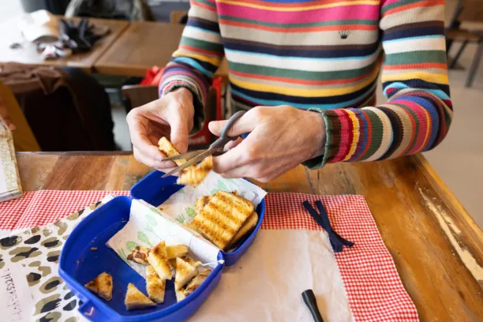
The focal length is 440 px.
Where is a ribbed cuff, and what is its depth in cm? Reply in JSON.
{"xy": [329, 139], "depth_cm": 59.0}
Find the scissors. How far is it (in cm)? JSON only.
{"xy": [210, 150], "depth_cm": 61.0}
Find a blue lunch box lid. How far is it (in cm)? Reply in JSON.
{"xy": [167, 188], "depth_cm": 69.2}
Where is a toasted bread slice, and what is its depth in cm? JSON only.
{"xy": [222, 218], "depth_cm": 60.3}
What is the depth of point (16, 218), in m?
0.628
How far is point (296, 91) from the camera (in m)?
0.824
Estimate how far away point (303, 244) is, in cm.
61.5
